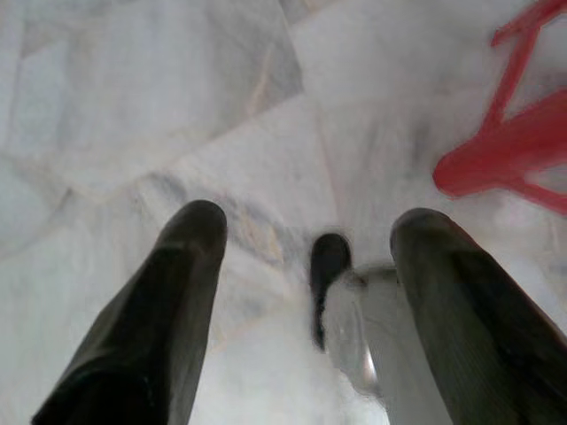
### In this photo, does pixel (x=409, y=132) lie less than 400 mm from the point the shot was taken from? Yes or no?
No.

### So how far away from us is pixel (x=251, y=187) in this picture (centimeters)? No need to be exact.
Its depth is about 66 cm.

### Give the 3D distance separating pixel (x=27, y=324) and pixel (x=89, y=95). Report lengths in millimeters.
approx 445 mm

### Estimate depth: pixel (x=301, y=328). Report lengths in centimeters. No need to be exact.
63 cm.

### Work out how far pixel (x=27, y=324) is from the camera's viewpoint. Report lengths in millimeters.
It's about 650 mm away.

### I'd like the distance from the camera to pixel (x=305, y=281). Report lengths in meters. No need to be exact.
0.64 m, roughly.

